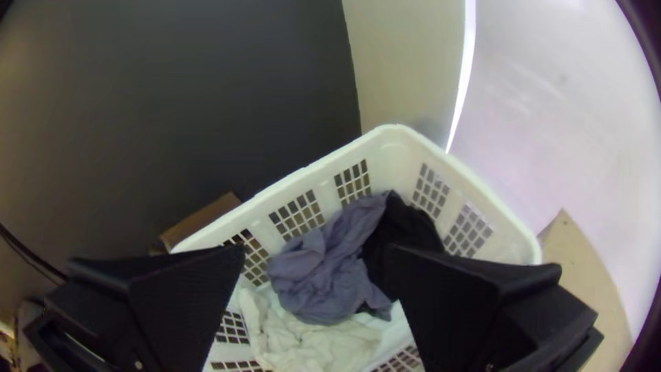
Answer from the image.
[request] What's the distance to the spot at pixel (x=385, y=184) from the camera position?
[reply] 0.534 m
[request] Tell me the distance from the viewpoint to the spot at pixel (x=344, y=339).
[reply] 0.443 m
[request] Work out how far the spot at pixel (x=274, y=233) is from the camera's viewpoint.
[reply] 0.481 m
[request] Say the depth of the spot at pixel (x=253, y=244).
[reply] 0.471 m
